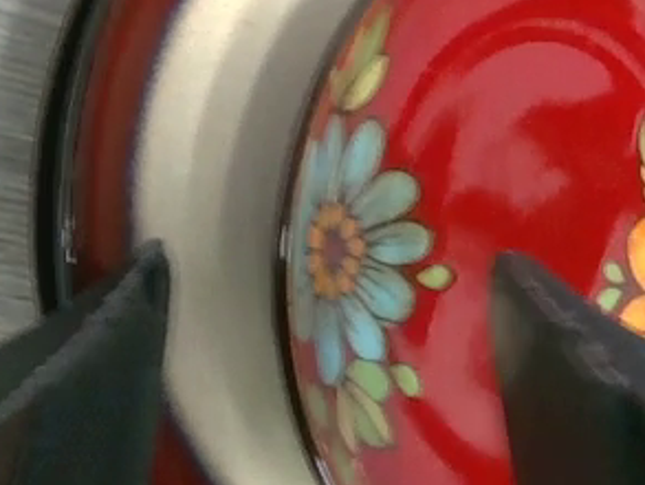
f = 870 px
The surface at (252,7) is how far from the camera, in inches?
6.5 inches.
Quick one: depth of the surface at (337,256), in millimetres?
165 millimetres.
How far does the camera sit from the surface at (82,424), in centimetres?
9.9 centimetres.
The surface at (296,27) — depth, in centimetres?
17.1 centimetres.
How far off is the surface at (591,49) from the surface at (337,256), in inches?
3.3 inches.
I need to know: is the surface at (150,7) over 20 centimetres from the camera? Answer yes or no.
No.
